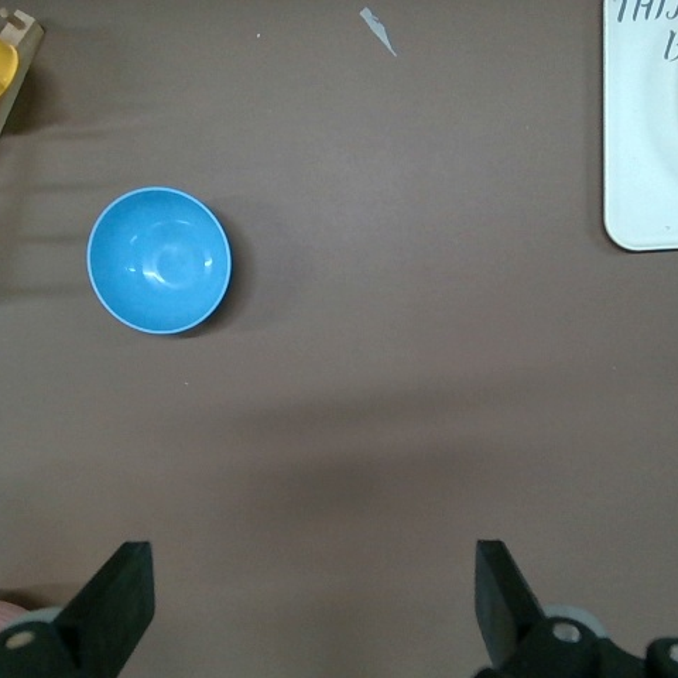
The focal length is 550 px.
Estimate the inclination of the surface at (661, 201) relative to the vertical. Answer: 89 degrees
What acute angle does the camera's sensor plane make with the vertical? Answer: 83 degrees
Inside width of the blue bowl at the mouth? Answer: 120 mm
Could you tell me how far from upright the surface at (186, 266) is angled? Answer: 87 degrees
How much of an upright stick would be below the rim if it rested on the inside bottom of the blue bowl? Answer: 44 mm
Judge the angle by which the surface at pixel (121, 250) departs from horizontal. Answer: 53 degrees
